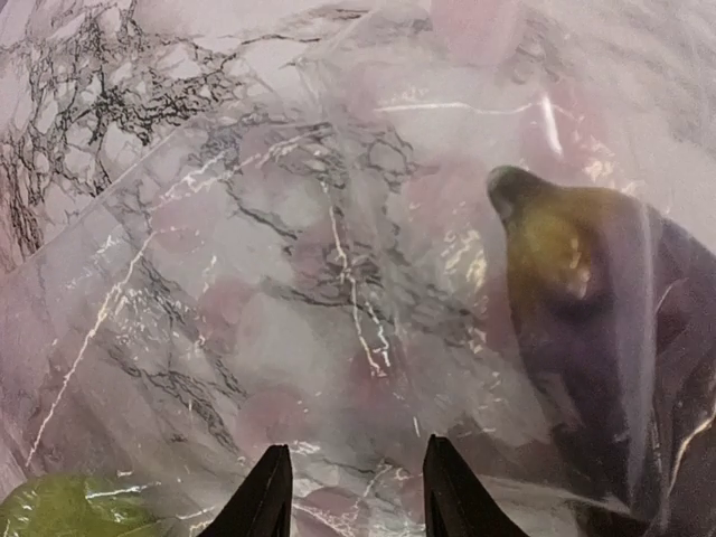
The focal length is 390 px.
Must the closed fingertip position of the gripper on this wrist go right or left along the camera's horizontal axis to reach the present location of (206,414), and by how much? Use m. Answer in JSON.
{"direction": "left", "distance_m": 0.054}

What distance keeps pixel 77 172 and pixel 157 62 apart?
0.218 ft

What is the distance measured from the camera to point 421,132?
0.377ft

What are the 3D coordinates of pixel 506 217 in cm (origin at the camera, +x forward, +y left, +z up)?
(10.7, -4.6, 1.4)

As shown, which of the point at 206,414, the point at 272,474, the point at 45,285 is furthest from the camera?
the point at 45,285

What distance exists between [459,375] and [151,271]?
0.381 feet

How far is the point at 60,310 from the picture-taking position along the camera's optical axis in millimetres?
149

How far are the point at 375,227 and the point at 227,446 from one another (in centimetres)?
9.2

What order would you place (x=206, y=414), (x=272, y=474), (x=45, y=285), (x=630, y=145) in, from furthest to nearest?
1. (x=45, y=285)
2. (x=206, y=414)
3. (x=630, y=145)
4. (x=272, y=474)

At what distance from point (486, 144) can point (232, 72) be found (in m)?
0.100

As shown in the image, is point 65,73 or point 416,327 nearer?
point 416,327

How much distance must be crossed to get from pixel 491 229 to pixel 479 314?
0.025 meters

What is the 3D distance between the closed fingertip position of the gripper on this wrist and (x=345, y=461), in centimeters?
2.1

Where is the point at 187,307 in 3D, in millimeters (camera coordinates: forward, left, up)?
(130, 58, -15)

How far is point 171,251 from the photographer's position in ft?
0.439

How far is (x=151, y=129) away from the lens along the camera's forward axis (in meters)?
0.143

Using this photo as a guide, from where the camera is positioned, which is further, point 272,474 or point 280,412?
point 280,412

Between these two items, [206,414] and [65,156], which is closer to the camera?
[206,414]

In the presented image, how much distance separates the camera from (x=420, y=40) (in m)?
0.117

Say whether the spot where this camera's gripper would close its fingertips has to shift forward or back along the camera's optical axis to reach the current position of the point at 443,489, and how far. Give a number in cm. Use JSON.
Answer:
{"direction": "back", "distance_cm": 1.8}

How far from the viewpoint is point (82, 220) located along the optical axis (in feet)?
0.491

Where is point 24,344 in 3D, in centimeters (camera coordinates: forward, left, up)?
(15.8, 18.1, -4.3)

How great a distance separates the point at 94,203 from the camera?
148 mm

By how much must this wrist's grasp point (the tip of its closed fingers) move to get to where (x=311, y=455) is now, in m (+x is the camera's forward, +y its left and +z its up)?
(0.021, 0.015, -0.011)

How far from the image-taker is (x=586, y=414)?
97mm

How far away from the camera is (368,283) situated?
0.377 feet
